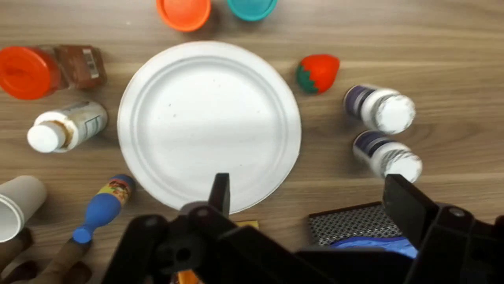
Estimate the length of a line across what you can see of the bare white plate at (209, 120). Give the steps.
Actual span: about 21.9 cm
Opposite edges: (118, 120), (301, 132)
Apparent span = sqrt((301 - 118)^2 + (132 - 120)^2) = 183 px
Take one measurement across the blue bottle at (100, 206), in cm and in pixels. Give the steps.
Actual span: about 3.2 cm
Opposite edges: (91, 198), (113, 218)
Apparent span = sqrt((113 - 91)^2 + (218 - 198)^2) = 30 px
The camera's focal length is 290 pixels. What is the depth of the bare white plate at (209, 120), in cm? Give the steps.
Depth = focal length * actual span / apparent span = 290 * 21.9 / 183 = 34.7 cm
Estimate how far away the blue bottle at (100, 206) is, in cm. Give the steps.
Depth = focal length * actual span / apparent span = 290 * 3.2 / 30 = 30.9 cm
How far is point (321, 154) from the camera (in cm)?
38.7
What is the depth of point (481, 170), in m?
0.409
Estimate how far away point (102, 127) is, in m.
0.345
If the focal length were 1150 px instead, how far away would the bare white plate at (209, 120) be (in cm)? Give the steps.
Depth = focal length * actual span / apparent span = 1150 * 21.9 / 183 = 137.6 cm
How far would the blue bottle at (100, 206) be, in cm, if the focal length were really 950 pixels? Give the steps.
Depth = focal length * actual span / apparent span = 950 * 3.2 / 30 = 101.3 cm
